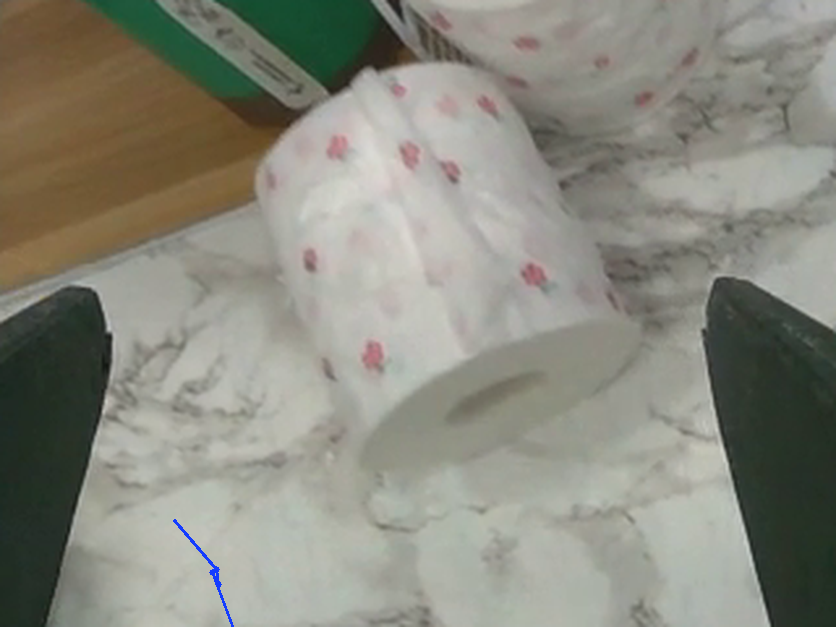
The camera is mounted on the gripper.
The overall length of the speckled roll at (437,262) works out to 152 mm.
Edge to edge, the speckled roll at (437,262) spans 103 mm.
